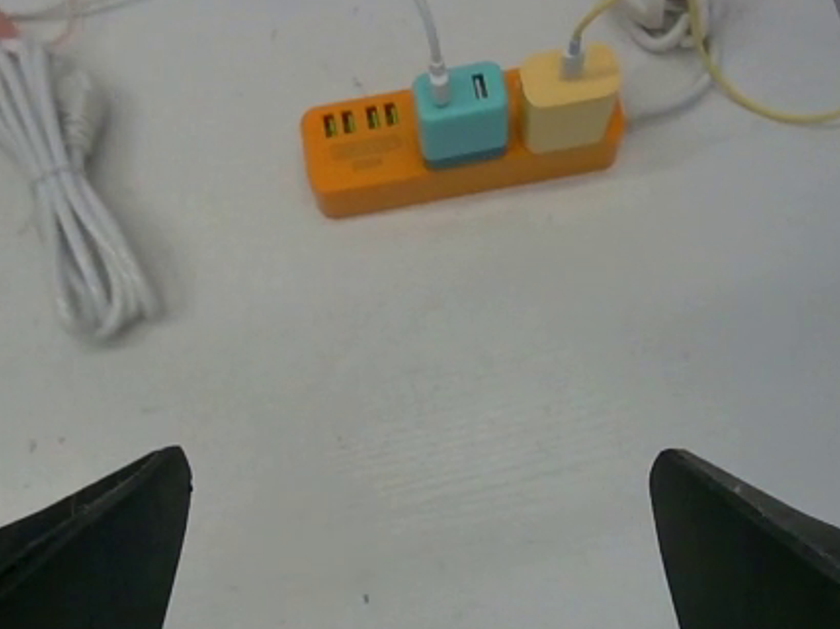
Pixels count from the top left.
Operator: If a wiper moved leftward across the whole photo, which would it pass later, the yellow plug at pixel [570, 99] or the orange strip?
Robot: The orange strip
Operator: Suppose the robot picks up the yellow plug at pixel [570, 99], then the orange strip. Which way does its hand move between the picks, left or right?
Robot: Left
